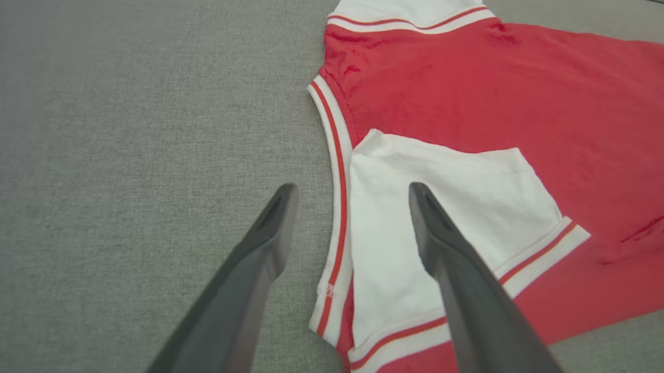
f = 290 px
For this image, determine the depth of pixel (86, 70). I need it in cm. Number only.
20.5
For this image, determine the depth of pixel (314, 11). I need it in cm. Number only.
25.1
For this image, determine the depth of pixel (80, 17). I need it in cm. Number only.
23.3
